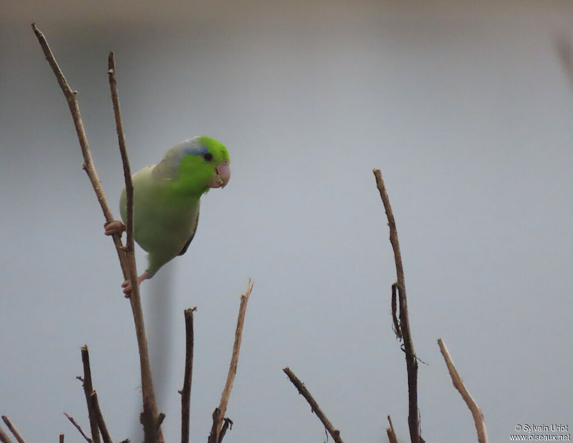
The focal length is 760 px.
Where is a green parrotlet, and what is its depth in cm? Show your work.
Position in the image: (172, 200)
Opposite edges: (121, 285), (211, 138)
Size in pixels = √((211 - 121)² + (285 - 138)²) = 172 px
Real size ≈ 10.9 cm
Distance = focal length · real size / size in pixels = 760 · 10.9 / 172 = 48.2 cm
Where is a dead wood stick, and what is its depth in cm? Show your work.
Position in the image: (81, 143)
Opposite edges: (33, 24), (128, 276)
Size in pixels = √((128 - 33)² + (276 - 24)²) = 269 px
Real size ≈ 15.2 cm
Distance = focal length · real size / size in pixels = 760 · 15.2 / 269 = 42.9 cm
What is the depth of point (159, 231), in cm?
48.4
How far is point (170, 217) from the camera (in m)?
0.480
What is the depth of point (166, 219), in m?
0.480
